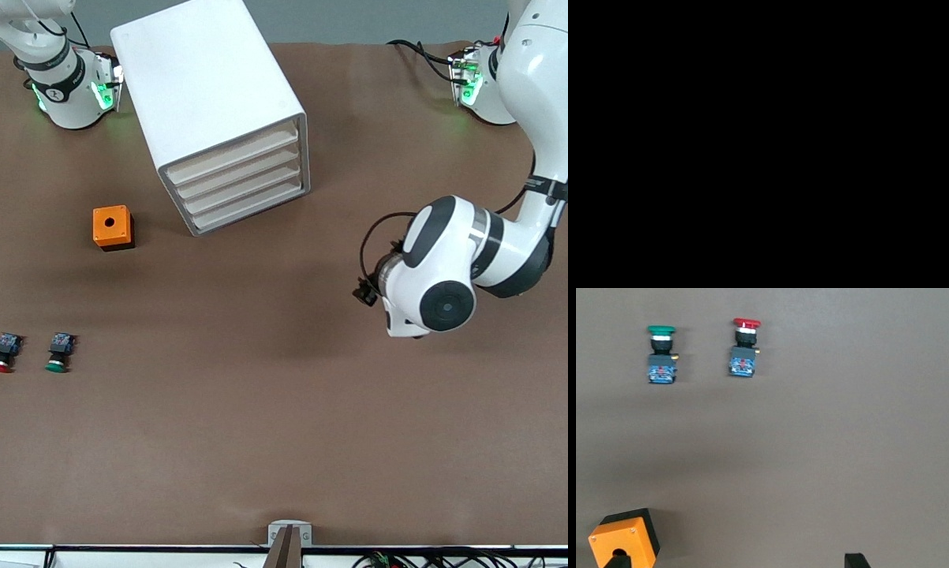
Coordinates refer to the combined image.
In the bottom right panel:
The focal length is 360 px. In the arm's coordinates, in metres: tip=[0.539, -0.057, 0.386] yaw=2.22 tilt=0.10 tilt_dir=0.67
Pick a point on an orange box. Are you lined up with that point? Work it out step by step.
Orange box: pixel (626, 542)
Spot straight below the gripper: (752, 414)
Gap right in the image ~ -0.184 m
Gap up in the image ~ -0.174 m
Image right, in the arm's axes = (cos(yaw), sin(yaw)) = (cos(2.22), sin(2.22)) = (-0.605, 0.797)
Image up, in the arm's axes = (-sin(yaw), cos(yaw)) = (-0.797, -0.605)
Move = gap right * image right + gap up * image up = -0.184 * (-0.605, 0.797) + (-0.174) * (-0.797, -0.605) = (0.250, -0.041) m
New position = tip + move = (0.539, -0.057) + (0.250, -0.041) = (0.789, -0.098) m
Distance to move = sqrt(0.250**2 + (-0.041)**2) = 0.253 m
Lined up (within 0.02 m)? 0.253 >= 0.02, so no
